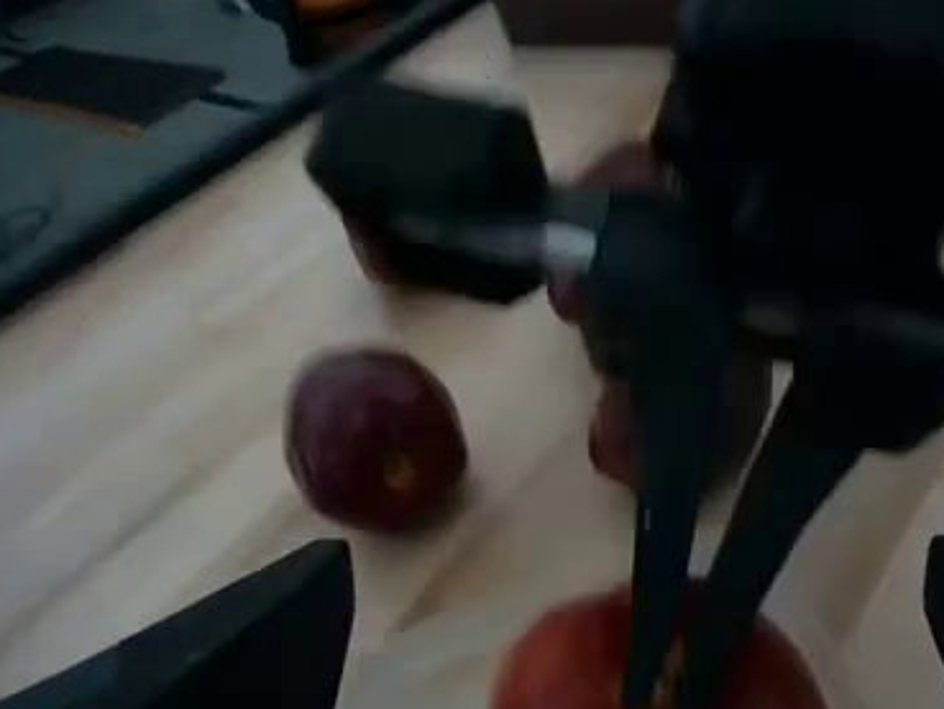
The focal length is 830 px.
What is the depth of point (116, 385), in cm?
42.8
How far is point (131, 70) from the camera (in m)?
2.884
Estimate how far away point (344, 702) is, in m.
0.289
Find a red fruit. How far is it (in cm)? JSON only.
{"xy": [372, 431], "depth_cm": 30.8}
